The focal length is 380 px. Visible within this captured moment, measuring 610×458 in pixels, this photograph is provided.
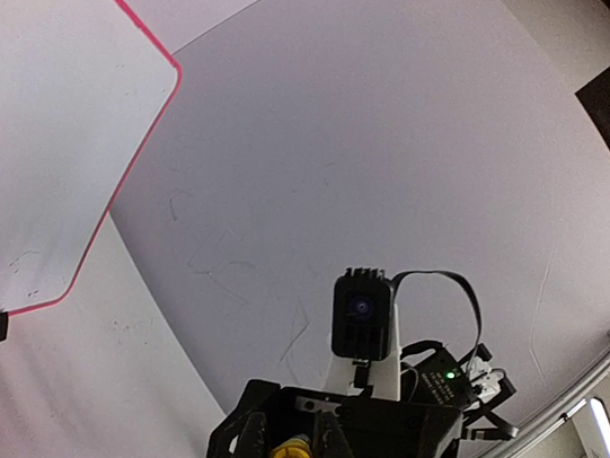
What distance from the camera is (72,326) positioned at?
409 millimetres

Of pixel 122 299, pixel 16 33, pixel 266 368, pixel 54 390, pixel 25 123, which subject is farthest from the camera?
pixel 266 368

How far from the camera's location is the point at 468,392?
0.264 meters

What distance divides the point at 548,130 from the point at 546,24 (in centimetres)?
103.0

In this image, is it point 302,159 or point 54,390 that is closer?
point 54,390

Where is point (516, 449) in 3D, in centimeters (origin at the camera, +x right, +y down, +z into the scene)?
(44.1, 45.3, 62.1)

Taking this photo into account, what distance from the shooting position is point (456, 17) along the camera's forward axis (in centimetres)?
71.8

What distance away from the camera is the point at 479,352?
0.511 m

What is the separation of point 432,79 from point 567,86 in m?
0.334

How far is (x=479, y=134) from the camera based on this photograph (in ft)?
2.263

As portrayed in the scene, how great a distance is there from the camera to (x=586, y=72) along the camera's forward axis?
1.243m

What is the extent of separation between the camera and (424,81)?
70.9 cm

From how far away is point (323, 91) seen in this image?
0.722 m

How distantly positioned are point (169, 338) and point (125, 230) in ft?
0.809

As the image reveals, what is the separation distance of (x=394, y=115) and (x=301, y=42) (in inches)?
9.78

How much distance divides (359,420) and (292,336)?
48.7cm

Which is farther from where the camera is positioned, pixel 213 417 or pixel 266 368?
pixel 266 368

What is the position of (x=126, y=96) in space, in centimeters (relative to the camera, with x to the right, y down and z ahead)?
(-16.3, -12.2, 31.2)

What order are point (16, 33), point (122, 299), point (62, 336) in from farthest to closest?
1. point (122, 299)
2. point (62, 336)
3. point (16, 33)

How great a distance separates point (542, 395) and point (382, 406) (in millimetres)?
656

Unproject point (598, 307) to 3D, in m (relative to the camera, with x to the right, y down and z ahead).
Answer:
(0.616, 0.163, 0.633)

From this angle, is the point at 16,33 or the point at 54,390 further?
the point at 54,390

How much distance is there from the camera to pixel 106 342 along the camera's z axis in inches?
17.94
